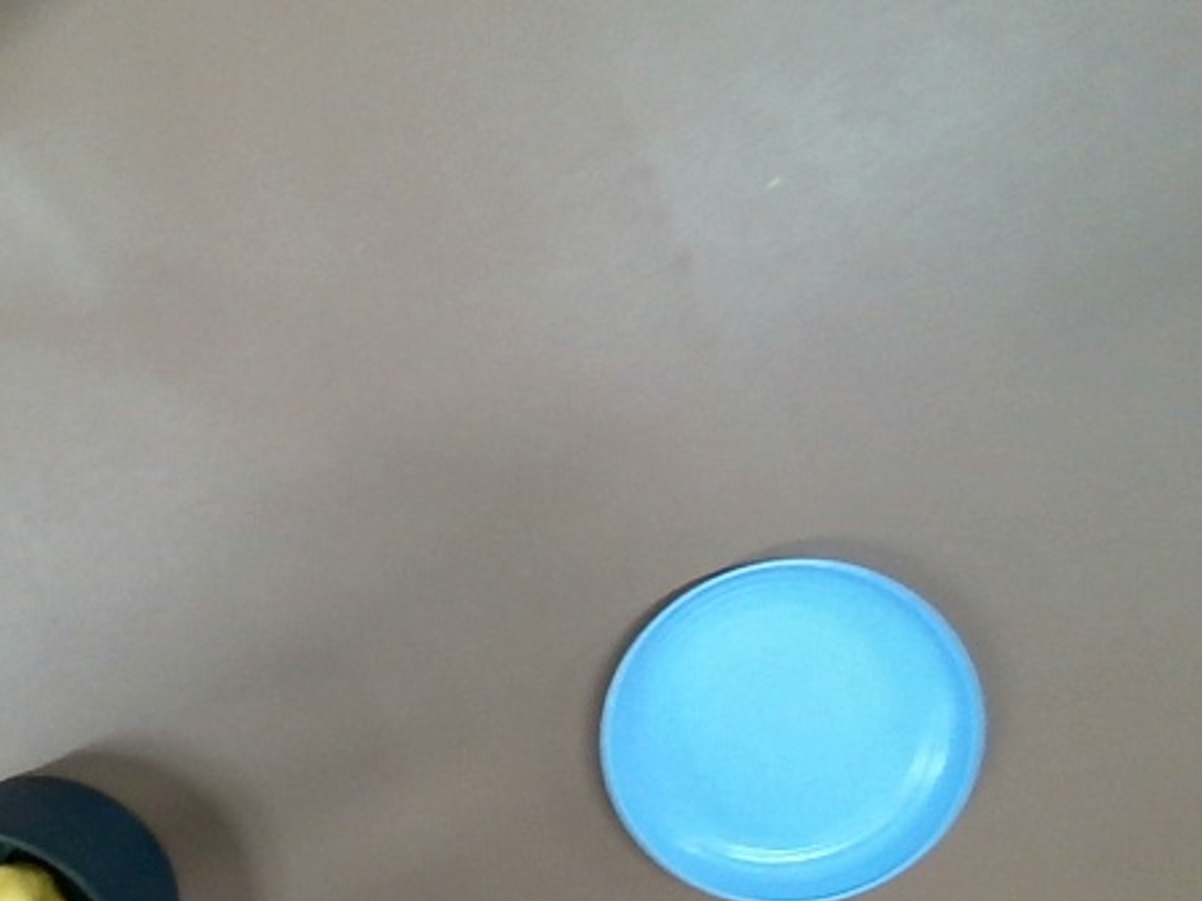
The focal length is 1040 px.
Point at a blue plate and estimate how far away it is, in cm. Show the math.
Position in the image: (792, 721)
Edge pixels: (601, 733), (982, 733)
Span in pixels = 982 − 601 = 381 px
Actual span ≈ 20.1 cm
Distance = focal length × actual span ÷ span in pixels = 1040 × 20.1 ÷ 381 = 54.9 cm
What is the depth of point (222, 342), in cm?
54.9
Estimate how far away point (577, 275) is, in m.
0.52
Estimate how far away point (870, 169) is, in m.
0.50
